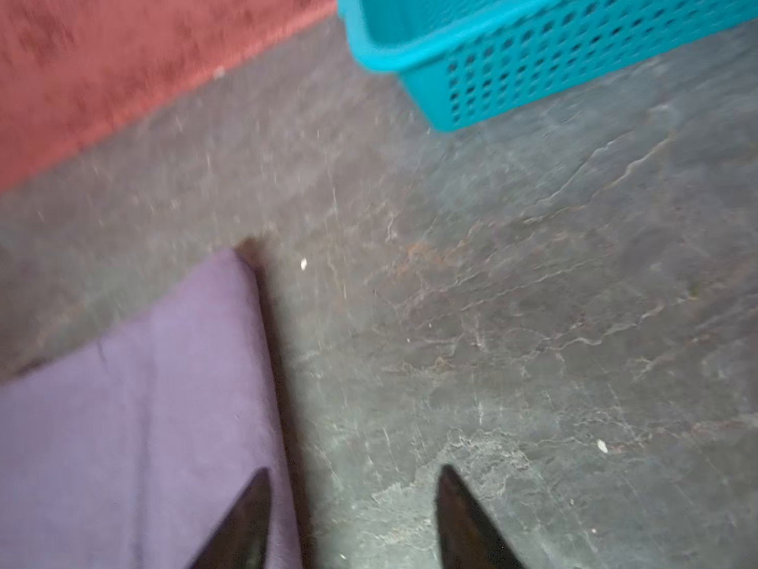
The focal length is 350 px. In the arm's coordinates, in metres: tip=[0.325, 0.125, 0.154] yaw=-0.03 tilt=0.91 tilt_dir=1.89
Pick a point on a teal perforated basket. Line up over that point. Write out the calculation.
Teal perforated basket: pixel (529, 62)
Spot straight below the gripper: (443, 465)
Error right in the picture ≈ 0.082 m
Error up in the picture ≈ 0.221 m
Picture right, in the arm's axes = (cos(yaw), sin(yaw)) = (cos(-0.03), sin(-0.03)) = (1.000, -0.030)
Picture up, in the arm's axes = (-sin(yaw), cos(yaw)) = (0.030, 1.000)
Move = error right · picture right + error up · picture up = 0.082 · (1.000, -0.030) + 0.221 · (0.030, 1.000) = (0.089, 0.219) m
Target = tip + move = (0.325, 0.125) + (0.089, 0.219) = (0.414, 0.344) m
Distance to move = √(0.089² + 0.219²) = 0.236 m
Lined up to begin with (within 0.02 m)? 0.236 ≥ 0.02, so no
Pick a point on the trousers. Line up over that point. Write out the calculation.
Trousers: pixel (119, 436)
Spot straight below the gripper: (443, 465)
Error right in the picture ≈ -0.279 m
Error up in the picture ≈ 0.014 m
Picture right, in the arm's axes = (cos(yaw), sin(yaw)) = (cos(-0.03), sin(-0.03)) = (1.000, -0.030)
Picture up, in the arm's axes = (-sin(yaw), cos(yaw)) = (0.030, 1.000)
Move = error right · picture right + error up · picture up = -0.279 · (1.000, -0.030) + 0.014 · (0.030, 1.000) = (-0.279, 0.022) m
Target = tip + move = (0.325, 0.125) + (-0.279, 0.022) = (0.046, 0.147) m
Distance to move = √((-0.279)² + 0.022²) = 0.280 m
Lined up to begin with (within 0.02 m)? 0.280 ≥ 0.02, so no
